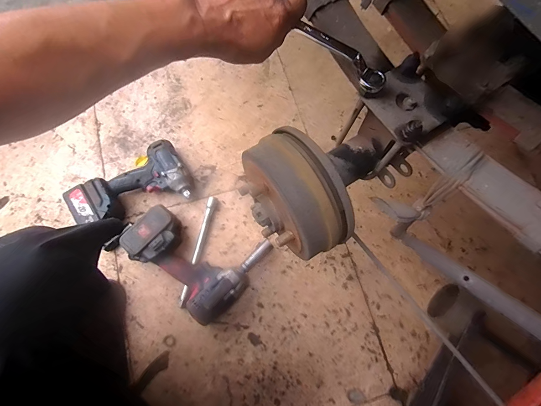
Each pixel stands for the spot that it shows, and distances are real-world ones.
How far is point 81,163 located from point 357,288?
2.291ft

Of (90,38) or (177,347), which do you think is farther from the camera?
(177,347)

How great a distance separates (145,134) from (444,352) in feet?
2.596

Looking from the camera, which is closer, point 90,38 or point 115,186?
point 90,38

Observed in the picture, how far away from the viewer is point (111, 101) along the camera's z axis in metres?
0.771

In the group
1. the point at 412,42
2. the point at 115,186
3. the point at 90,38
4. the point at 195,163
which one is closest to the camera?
the point at 90,38

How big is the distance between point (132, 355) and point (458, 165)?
0.653m

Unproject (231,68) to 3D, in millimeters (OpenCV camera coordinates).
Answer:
(-105, -362, 811)

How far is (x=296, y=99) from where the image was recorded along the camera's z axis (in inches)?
30.67

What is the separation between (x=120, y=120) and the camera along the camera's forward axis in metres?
0.754

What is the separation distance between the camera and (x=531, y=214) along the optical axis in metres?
0.275

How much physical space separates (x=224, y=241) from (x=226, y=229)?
0.086ft

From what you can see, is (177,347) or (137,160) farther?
(137,160)

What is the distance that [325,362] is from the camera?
0.609m

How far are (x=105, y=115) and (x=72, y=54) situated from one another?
616 mm

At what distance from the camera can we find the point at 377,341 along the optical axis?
0.621 metres

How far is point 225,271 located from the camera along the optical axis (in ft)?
1.982

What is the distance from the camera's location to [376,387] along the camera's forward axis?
0.594 metres

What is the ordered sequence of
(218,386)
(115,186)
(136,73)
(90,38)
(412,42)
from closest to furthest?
(90,38) < (136,73) < (412,42) < (218,386) < (115,186)

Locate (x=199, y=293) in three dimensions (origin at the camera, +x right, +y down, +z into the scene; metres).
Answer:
(-0.139, 0.177, 0.591)

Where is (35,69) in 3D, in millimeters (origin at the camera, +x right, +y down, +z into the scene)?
(-157, -89, 202)

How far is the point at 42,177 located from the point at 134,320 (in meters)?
0.403

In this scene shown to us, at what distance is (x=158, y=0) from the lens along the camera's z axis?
0.815ft
